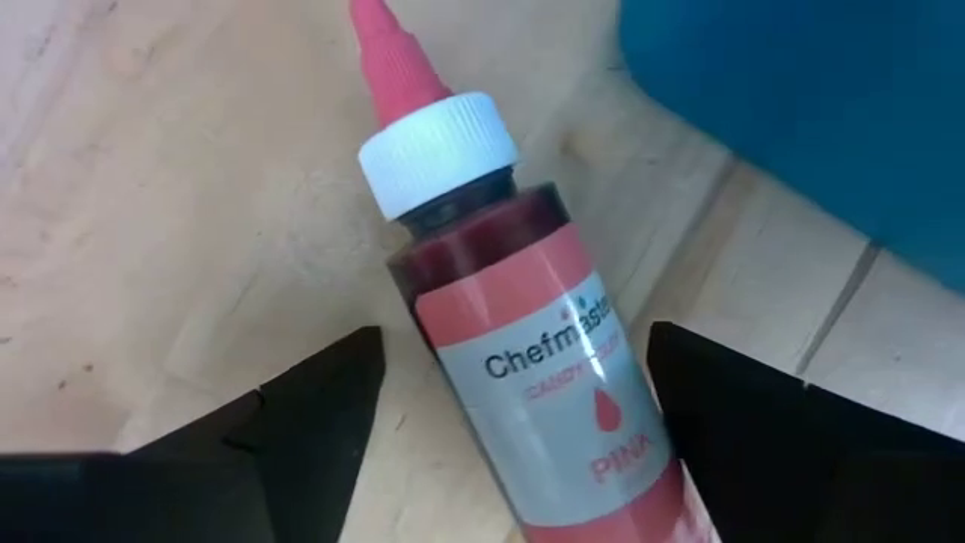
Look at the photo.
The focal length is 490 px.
Q1. Please say distance from gripper finger tip until the pink food-colouring bottle located at (520, 340). A rough figure will do.
A1. 3 cm

